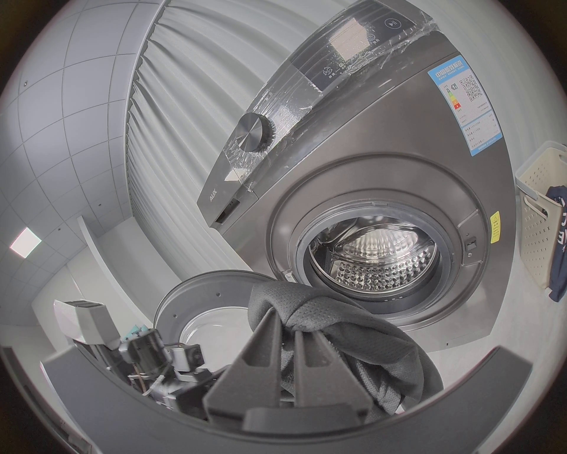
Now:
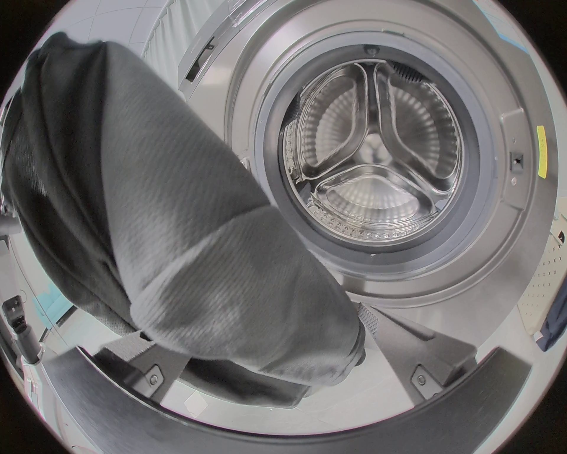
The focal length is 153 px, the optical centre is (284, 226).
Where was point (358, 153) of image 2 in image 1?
[359, 216]
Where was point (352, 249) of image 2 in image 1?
[377, 299]
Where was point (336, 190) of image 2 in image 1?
[350, 245]
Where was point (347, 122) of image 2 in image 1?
hidden
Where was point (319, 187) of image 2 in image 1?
[335, 248]
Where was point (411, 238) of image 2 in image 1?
[413, 283]
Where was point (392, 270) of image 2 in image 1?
[404, 311]
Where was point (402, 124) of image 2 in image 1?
hidden
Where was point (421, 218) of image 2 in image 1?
[422, 244]
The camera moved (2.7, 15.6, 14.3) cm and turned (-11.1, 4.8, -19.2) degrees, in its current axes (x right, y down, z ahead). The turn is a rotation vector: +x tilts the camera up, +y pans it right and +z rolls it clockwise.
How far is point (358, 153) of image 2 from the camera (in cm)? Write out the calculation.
Same point in image 1: (359, 216)
Lens distortion: too large to triangulate
Depth ≈ 38.7 cm
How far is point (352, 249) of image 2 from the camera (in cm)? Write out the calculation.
Same point in image 1: (377, 299)
Lens distortion: too large to triangulate
Depth ≈ 28.1 cm
